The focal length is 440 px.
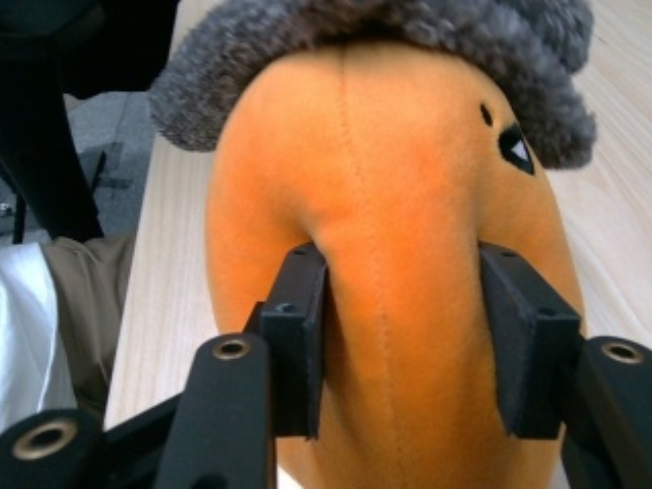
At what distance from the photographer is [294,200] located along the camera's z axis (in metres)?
0.093

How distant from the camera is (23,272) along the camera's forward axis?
0.334 m

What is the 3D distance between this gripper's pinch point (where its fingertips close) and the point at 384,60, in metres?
0.054

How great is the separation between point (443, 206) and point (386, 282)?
1.8 centimetres

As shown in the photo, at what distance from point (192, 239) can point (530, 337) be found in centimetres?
20.8

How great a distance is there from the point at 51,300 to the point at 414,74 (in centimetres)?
30.7

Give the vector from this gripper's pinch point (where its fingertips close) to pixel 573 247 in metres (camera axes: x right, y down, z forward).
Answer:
(0.106, -0.005, 0.099)

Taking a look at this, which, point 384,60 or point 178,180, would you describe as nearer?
point 384,60

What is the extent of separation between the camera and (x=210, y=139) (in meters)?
0.169

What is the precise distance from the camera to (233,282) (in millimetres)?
114

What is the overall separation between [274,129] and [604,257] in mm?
177

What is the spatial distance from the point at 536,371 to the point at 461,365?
16 millimetres

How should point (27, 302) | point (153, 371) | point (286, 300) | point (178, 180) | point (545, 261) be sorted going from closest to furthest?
point (286, 300) → point (545, 261) → point (153, 371) → point (178, 180) → point (27, 302)

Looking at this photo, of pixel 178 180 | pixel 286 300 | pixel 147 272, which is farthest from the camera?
pixel 178 180

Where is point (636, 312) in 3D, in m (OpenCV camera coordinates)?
(0.137, 0.030, 0.185)

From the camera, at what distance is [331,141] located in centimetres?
10.6

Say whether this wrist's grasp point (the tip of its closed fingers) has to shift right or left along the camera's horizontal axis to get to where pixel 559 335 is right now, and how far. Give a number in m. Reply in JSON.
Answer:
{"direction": "right", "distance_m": 0.020}

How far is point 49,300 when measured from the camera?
319mm

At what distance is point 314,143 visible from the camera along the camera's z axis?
107 millimetres

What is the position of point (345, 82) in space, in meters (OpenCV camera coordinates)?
(0.005, -0.041, 0.110)

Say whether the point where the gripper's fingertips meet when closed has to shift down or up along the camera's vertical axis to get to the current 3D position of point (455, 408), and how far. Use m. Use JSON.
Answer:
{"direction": "down", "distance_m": 0.025}

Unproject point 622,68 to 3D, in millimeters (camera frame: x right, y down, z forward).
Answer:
(214, -128, 304)

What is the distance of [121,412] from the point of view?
188 mm

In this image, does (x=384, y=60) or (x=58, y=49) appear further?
(x=58, y=49)

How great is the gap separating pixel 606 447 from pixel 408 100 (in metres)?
0.083

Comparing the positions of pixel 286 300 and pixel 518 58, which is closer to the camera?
pixel 286 300

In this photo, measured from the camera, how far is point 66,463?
49mm
